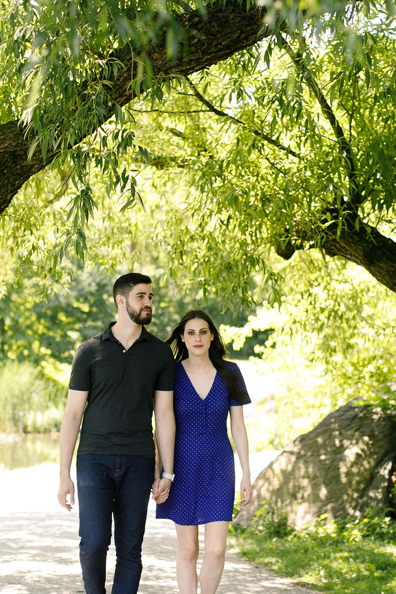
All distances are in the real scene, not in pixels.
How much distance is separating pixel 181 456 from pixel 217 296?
3059 millimetres

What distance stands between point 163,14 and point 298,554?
6281mm

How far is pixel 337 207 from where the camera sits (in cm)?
690

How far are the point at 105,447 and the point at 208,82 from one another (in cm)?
375

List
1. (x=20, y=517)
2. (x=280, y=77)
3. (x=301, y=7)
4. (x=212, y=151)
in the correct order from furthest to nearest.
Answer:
(x=20, y=517), (x=212, y=151), (x=280, y=77), (x=301, y=7)

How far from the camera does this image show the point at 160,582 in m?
6.70

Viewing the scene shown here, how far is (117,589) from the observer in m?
4.44

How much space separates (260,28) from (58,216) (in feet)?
13.5

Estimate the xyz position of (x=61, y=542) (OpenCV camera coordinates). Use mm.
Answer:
(-1383, 2481, 8456)

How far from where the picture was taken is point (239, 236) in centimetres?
759

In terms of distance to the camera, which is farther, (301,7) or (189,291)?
(189,291)

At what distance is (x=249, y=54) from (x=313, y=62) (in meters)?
0.87

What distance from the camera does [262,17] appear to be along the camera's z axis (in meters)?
5.19

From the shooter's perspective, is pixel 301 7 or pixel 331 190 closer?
pixel 301 7

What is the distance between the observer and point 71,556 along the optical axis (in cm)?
771

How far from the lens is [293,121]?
21.1ft

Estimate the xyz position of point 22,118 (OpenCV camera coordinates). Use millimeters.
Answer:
(-989, -1008, 4637)

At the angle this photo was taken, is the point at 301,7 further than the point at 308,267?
No

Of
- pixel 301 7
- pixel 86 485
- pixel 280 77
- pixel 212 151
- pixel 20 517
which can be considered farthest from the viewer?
pixel 20 517

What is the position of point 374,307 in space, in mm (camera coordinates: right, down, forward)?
(2352, 141, 10996)

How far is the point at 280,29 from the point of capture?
4.87m

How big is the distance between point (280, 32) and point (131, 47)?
34.4 inches

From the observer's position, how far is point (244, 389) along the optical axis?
484 cm
